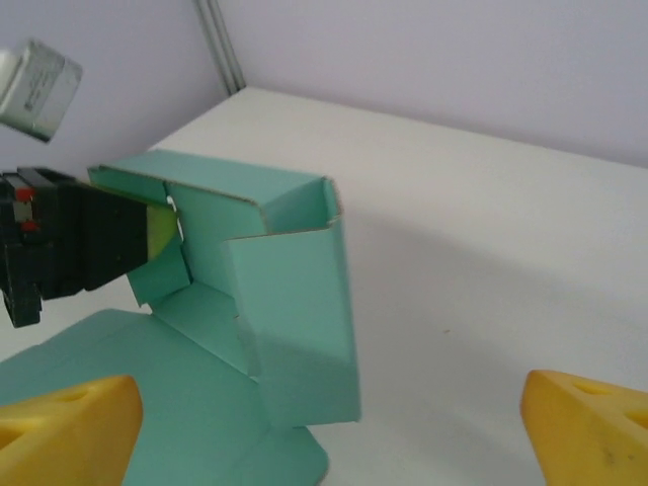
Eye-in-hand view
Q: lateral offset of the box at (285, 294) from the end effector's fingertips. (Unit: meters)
Left: 0.016 meters.
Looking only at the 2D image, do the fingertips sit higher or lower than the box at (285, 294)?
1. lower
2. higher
1. lower
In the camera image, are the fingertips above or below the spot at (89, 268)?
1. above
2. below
2. below
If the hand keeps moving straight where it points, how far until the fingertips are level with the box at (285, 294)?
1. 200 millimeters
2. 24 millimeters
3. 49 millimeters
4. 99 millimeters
3. 49 millimeters
